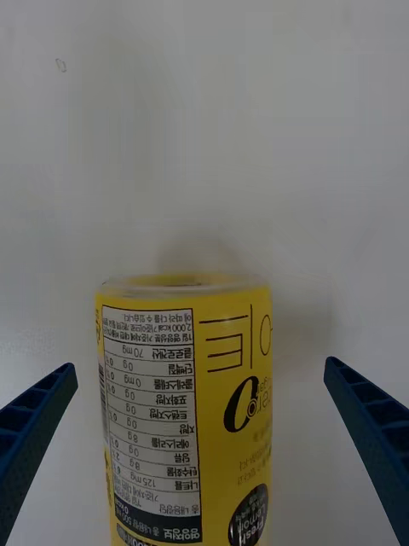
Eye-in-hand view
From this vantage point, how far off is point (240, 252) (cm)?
15.0
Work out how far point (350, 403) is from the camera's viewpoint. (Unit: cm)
11.1
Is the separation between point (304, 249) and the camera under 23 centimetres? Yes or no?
Yes.
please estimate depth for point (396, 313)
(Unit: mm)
148
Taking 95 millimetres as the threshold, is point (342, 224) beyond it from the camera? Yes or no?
Yes.
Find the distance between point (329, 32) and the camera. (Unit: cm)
14.1
